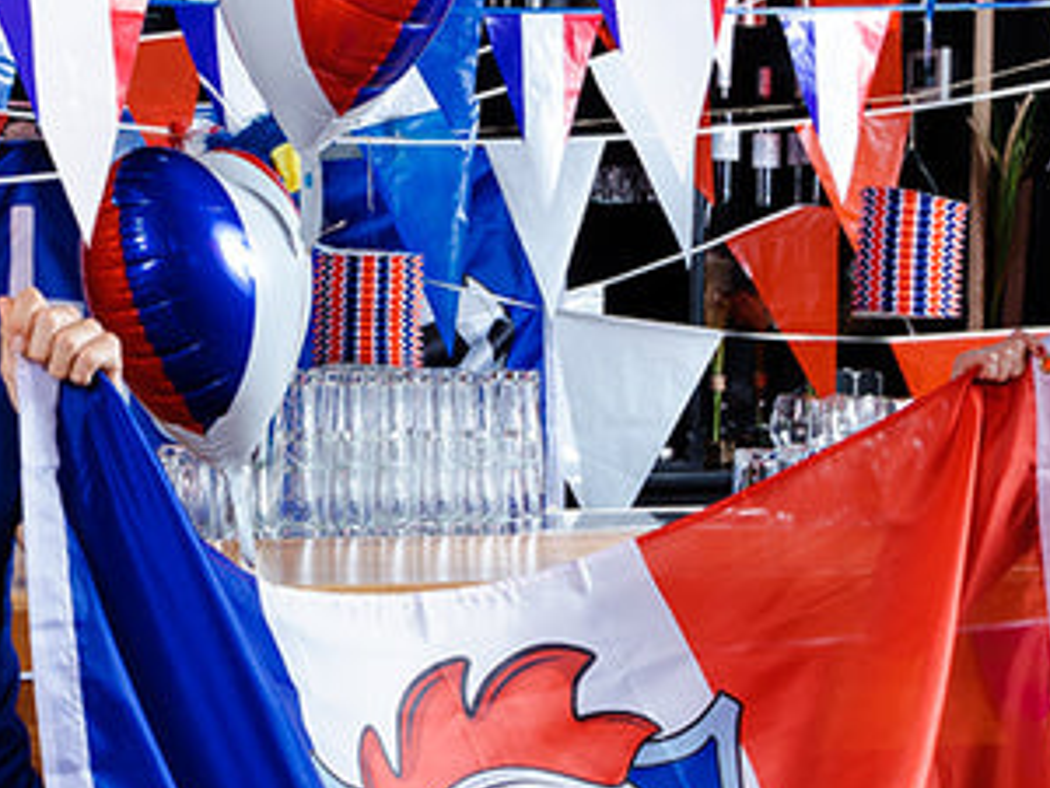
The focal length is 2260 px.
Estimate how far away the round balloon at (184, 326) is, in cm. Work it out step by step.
Edges: (225, 150), (225, 467)
True size ≈ 40.8 cm
Size in the image = 467 - 150 = 317 px
Depth = focal length * true size / size in the image = 2260 * 40.8 / 317 = 290.9 cm
